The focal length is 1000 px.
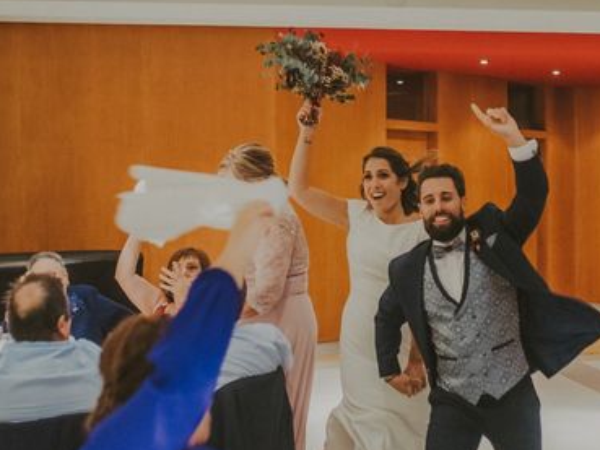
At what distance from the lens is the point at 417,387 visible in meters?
4.02

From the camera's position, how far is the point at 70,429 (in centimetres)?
239

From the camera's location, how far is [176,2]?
8.29 meters

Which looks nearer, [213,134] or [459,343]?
[459,343]

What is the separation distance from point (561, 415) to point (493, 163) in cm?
515

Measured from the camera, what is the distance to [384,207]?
4.34 meters

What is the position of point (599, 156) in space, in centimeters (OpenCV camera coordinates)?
(378, -86, 1242)

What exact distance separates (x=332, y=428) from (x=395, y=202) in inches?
42.5

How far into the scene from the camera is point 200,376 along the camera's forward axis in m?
1.50

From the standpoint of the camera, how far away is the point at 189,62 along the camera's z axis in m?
8.88

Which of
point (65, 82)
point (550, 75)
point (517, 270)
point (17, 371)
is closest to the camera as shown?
point (17, 371)

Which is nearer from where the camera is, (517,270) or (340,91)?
(517,270)

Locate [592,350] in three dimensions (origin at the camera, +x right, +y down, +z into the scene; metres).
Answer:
(2.81, 1.20, 9.54)

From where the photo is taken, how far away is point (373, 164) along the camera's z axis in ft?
14.2

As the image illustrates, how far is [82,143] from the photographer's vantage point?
8.77m

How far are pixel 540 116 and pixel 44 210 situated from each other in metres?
6.64

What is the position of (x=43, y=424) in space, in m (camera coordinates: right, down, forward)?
(-0.60, 0.47, 2.39)

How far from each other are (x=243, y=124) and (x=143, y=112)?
34.8 inches

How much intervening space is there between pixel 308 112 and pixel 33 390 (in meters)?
2.09

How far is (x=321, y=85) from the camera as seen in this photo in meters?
4.54

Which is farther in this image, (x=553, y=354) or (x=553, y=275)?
(x=553, y=275)

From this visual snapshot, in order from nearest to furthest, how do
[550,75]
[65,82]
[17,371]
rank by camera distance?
1. [17,371]
2. [65,82]
3. [550,75]

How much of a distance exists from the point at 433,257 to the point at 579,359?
563cm
